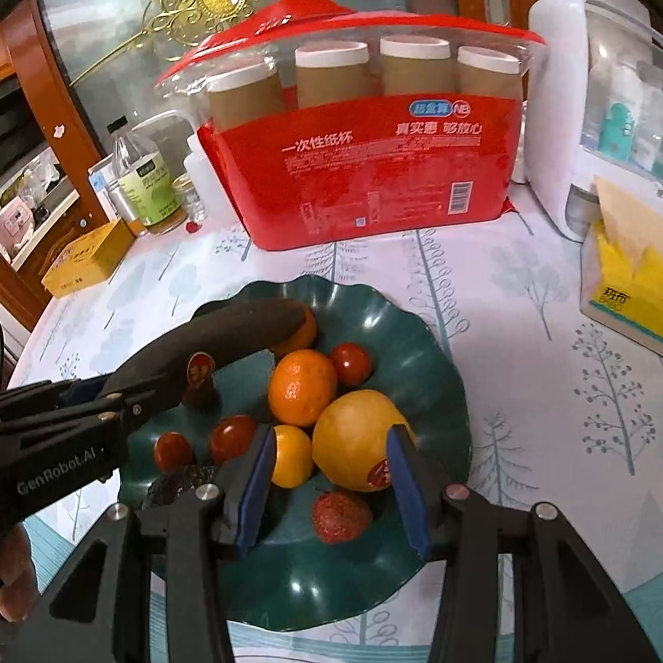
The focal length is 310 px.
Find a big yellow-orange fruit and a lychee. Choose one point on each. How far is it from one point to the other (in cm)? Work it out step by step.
Big yellow-orange fruit: pixel (355, 438), depth ≈ 14.1 cm
Lychee: pixel (340, 515), depth ≈ 13.7 cm
Offset in the image plane ≈ 4.0 cm
Depth offset = 14.1 − 13.7 = 0.4 cm
Straight-line distance = √(offset in the image plane² + depth offset²) = √(4.0² + 0.4²) = 4.0 cm
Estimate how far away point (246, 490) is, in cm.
7.8
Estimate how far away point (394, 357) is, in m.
0.204
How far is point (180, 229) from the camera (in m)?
0.395
